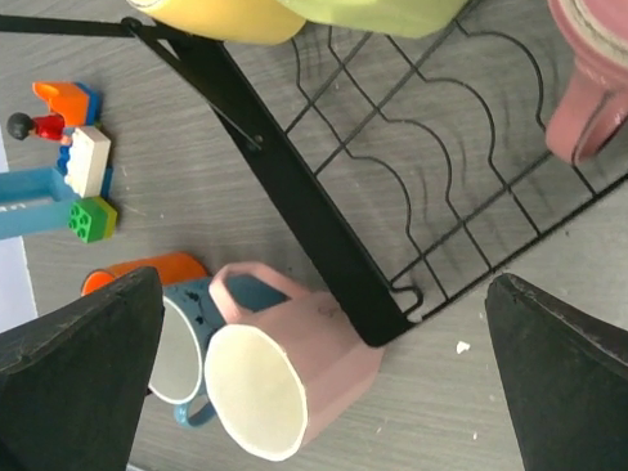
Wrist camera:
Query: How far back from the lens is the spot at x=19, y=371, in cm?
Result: Estimated at 8.4 centimetres.
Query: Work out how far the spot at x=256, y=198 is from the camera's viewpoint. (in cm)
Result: About 45.6 centimetres.
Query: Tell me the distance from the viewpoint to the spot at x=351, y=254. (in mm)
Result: 362 millimetres or so.
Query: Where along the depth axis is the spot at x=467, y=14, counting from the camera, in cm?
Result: 30.6 centimetres.
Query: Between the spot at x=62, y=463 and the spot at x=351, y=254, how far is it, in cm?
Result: Close to 27.4 centimetres.
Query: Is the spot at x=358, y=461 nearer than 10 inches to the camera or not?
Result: no
